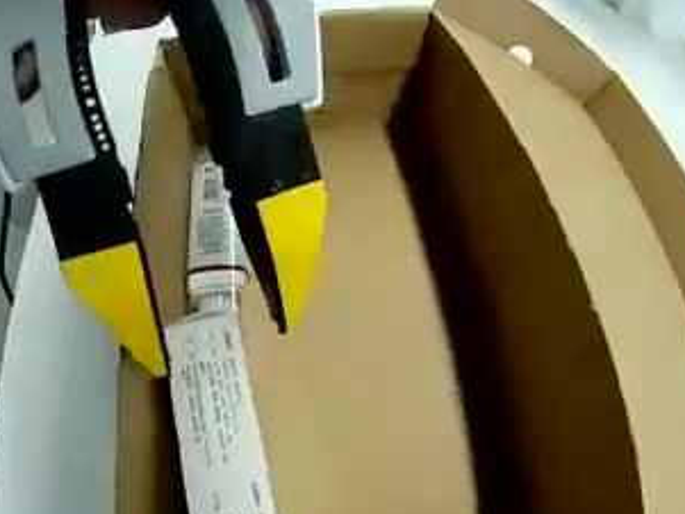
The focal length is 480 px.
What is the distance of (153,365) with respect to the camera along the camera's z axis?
0.123 meters

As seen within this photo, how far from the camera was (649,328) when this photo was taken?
0.170 metres

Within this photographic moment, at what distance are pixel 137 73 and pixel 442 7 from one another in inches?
10.05

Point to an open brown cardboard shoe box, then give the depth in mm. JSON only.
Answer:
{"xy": [583, 271], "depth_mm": 151}

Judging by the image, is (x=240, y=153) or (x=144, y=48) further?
(x=144, y=48)

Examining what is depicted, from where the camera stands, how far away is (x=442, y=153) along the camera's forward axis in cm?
25.8

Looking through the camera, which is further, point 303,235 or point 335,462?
point 335,462

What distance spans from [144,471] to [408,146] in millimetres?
241

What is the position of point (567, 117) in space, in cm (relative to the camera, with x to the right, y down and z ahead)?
(13.7, -8.8, 25.9)

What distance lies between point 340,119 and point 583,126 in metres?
0.157

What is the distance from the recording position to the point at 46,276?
0.813 feet

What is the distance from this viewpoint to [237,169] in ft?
0.392

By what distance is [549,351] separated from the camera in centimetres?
16.9

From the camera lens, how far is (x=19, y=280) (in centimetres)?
24.6

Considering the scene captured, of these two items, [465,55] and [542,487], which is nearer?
[542,487]

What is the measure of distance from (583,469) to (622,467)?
0.021 metres

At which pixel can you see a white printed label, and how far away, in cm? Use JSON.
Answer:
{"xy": [224, 430], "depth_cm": 14.1}

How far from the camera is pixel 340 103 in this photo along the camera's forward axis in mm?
291

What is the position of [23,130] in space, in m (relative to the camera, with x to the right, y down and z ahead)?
(-0.069, -0.033, 0.089)
